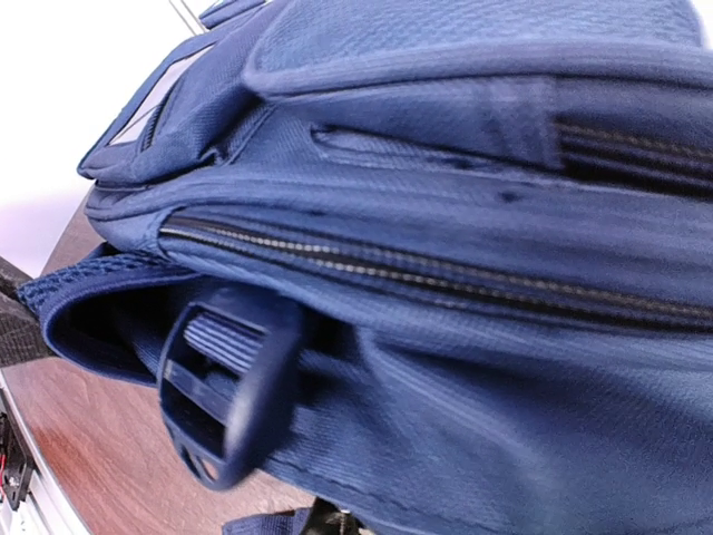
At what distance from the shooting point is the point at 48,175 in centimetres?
44.7

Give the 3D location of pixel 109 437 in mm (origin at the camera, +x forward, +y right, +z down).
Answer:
(217, -187, 128)

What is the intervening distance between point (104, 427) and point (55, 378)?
0.130 m

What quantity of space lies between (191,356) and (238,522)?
137 mm

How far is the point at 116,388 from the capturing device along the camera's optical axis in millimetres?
238

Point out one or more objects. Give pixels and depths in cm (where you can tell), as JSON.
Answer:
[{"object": "bag", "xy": [468, 223], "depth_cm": 5.1}, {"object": "closed zipper", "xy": [423, 273], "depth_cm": 5.3}, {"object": "dark strap buckle", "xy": [223, 390]}]

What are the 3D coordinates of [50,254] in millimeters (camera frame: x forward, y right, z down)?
(443, -478, -16)

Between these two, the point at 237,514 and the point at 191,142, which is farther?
the point at 237,514

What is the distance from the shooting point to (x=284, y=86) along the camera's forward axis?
0.197 feet

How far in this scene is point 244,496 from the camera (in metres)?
0.162

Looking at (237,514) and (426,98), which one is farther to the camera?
(237,514)

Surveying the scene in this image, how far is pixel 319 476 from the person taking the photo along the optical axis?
60 mm

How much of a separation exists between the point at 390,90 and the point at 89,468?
323 mm

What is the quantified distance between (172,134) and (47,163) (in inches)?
22.95

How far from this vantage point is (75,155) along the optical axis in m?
0.485

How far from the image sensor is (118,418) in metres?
0.222

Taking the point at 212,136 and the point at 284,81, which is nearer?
the point at 284,81

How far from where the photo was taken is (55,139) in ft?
1.466
